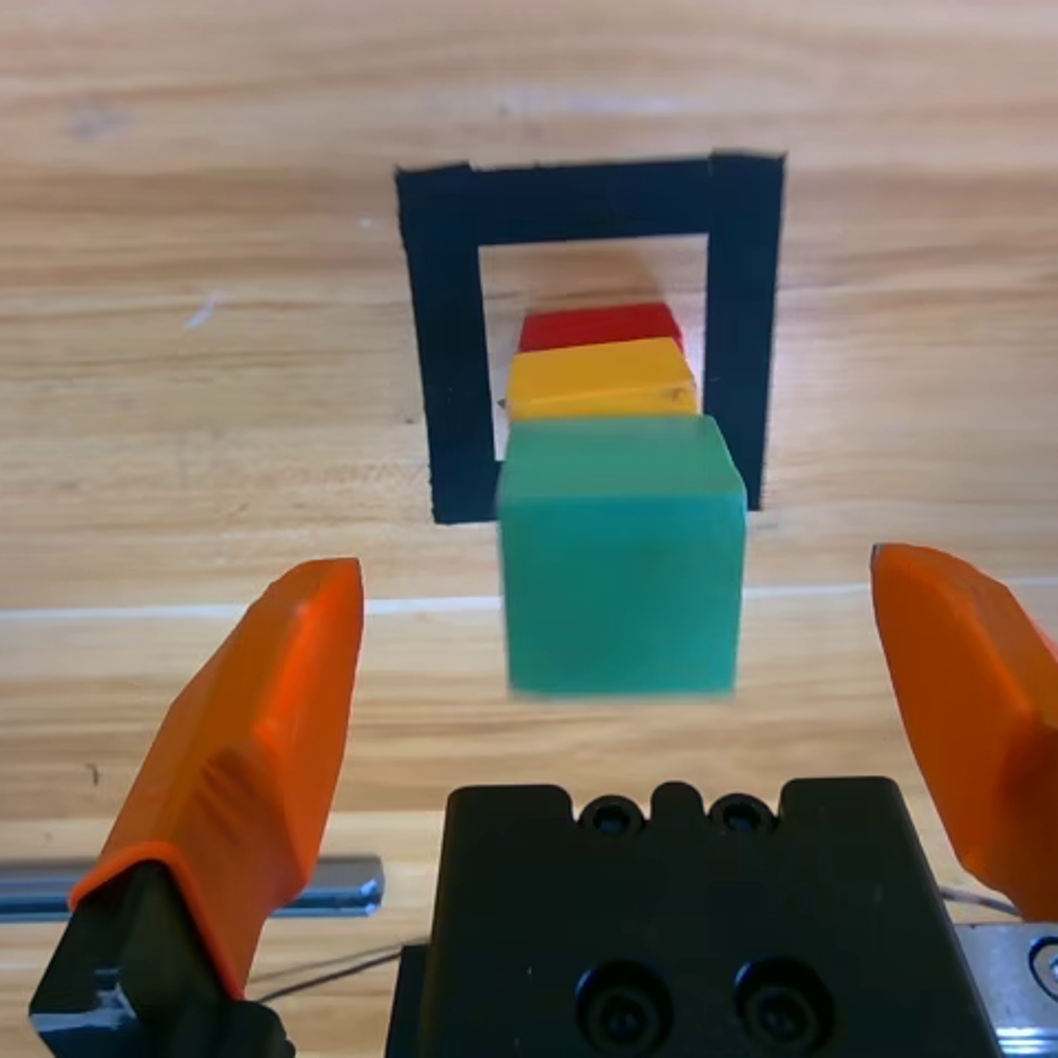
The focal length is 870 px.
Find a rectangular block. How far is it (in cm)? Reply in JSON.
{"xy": [642, 375], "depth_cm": 18.1}
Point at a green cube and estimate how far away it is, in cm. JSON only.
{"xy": [622, 512], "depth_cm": 13.9}
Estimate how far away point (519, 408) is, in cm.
17.4
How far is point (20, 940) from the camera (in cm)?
35.5
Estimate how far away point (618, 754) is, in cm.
31.3
